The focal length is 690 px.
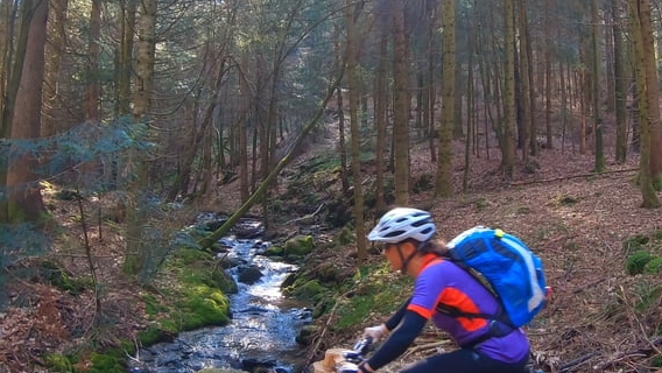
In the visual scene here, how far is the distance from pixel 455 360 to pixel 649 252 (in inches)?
286

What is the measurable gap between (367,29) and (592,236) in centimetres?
934

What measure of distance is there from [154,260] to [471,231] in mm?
9025

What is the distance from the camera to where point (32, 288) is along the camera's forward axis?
1045cm

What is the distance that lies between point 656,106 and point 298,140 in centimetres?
927

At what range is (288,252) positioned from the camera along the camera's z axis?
2098cm

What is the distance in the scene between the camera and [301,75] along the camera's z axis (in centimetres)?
2889

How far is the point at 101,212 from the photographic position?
11123 millimetres

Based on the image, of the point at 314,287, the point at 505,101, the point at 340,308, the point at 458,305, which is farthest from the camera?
the point at 505,101

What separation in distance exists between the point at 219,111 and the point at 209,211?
259 inches

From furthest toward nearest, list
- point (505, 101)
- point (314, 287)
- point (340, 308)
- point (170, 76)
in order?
point (170, 76)
point (505, 101)
point (314, 287)
point (340, 308)

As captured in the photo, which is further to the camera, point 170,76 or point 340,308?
point 170,76

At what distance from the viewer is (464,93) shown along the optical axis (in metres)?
34.0

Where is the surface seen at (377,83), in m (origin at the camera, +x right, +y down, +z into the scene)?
(1.57, -3.48, 22.96)

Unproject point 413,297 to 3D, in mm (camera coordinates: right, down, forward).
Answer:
(450, 603, 3722)

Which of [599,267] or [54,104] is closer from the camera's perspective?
[599,267]

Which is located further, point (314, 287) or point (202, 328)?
point (314, 287)

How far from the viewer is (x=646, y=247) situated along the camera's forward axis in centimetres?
1023

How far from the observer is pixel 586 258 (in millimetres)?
10848

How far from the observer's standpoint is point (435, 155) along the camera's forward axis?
85.4ft

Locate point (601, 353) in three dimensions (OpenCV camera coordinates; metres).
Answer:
(2.92, 1.80, 7.26)

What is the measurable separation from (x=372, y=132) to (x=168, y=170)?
9.70m

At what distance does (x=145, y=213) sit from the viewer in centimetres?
1133
